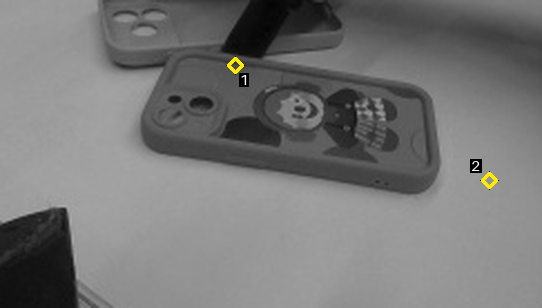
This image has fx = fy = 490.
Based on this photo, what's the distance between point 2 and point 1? Approx. 6.0 inches.
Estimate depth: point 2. Approx. 10.0 inches.
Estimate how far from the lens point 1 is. Approx. 11.1 inches.
